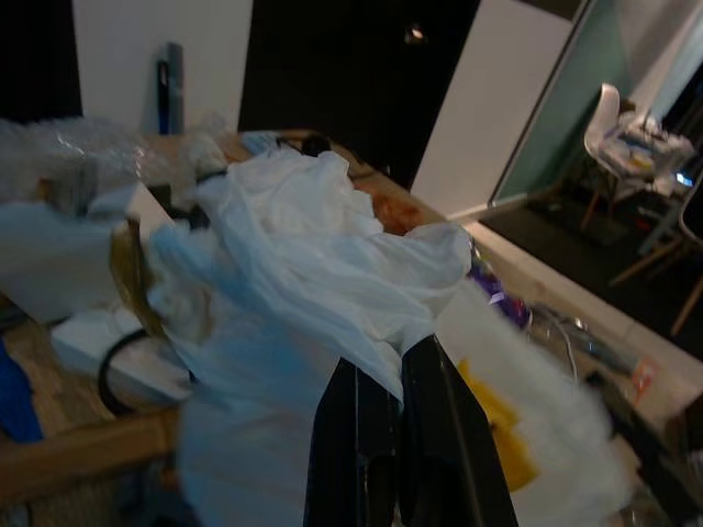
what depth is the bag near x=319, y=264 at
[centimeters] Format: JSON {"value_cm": 10.1}
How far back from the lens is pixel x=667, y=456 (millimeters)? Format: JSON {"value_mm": 265}
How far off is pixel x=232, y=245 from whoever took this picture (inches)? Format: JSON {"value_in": 4.3}
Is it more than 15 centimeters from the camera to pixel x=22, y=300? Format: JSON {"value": true}
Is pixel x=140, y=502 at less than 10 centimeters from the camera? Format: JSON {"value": false}
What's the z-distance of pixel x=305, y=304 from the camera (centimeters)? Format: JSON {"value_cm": 9.1}
